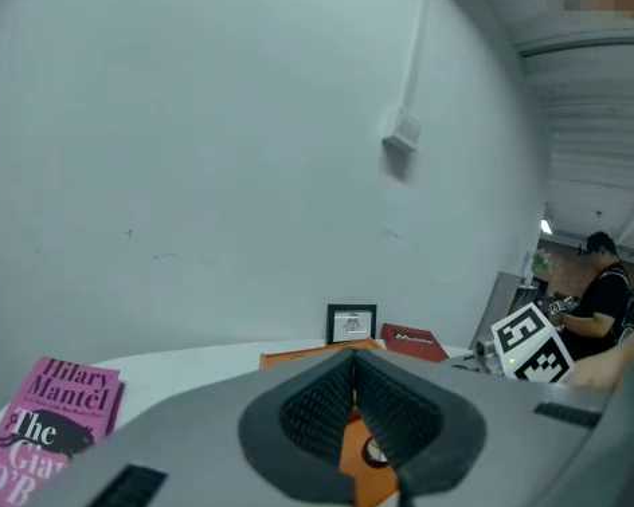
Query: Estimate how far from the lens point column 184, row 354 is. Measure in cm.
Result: 36.0 centimeters
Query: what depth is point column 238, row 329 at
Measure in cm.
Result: 43.8 centimeters
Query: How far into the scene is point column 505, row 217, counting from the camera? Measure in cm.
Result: 80.0 centimeters
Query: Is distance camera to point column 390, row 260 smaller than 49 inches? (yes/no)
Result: yes
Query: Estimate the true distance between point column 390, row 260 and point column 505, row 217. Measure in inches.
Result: 33.7 inches
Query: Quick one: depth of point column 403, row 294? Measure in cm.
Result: 60.6 centimeters
